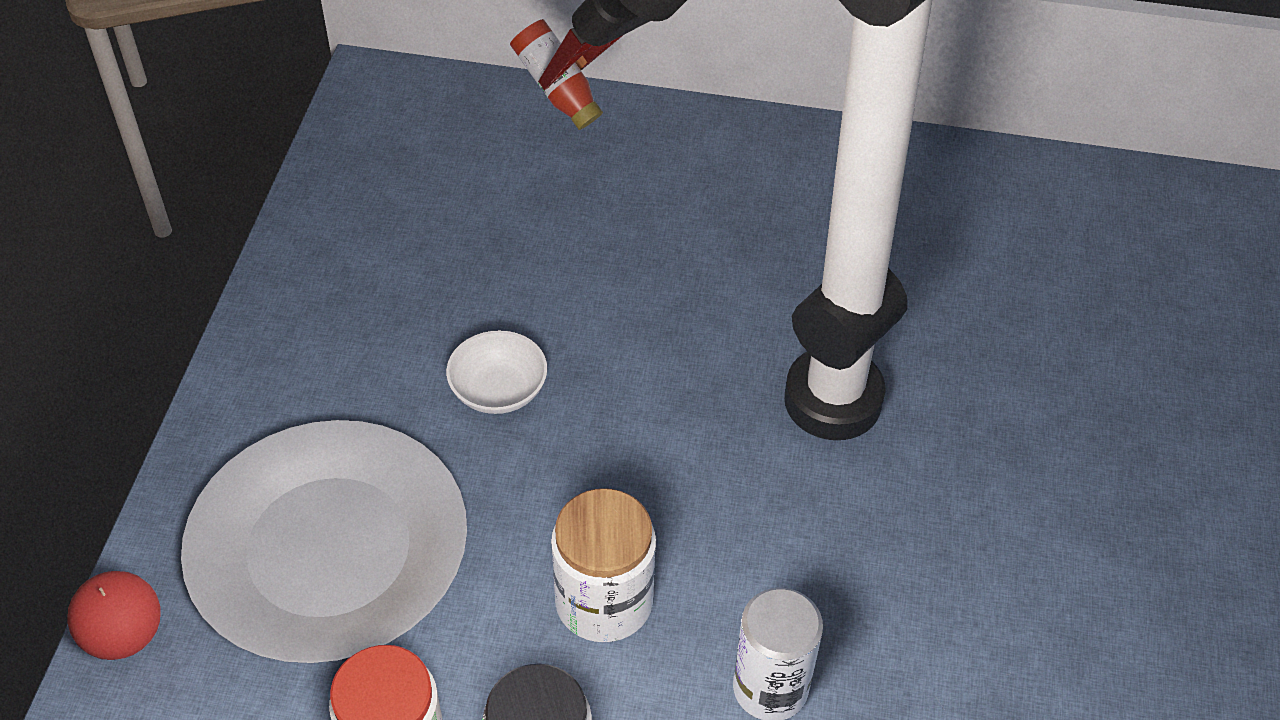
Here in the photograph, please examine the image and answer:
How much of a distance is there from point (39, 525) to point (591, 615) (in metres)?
1.166

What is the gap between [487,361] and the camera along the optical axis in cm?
154.6

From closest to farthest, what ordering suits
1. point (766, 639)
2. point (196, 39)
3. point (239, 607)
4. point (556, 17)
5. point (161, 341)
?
point (766, 639)
point (239, 607)
point (556, 17)
point (161, 341)
point (196, 39)

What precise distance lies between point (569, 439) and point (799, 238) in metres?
0.364

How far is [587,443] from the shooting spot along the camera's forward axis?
4.901 ft

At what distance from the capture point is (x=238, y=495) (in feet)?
4.709

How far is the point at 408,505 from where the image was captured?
1439mm

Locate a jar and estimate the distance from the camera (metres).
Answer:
[603,565], 1.265 metres

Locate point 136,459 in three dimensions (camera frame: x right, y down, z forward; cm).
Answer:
(-73.6, 14.5, 223.1)

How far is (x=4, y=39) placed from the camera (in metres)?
2.801

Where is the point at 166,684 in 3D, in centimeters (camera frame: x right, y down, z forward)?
(-41.2, 28.2, 132.9)

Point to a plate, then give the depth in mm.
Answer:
(324,541), 1416 mm

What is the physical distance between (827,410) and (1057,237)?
15.11 inches

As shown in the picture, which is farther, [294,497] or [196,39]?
[196,39]

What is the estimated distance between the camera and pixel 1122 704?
4.366ft

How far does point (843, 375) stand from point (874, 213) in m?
0.217

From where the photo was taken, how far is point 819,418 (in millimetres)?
1477

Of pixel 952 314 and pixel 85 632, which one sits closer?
pixel 85 632

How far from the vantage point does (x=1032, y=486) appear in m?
1.470
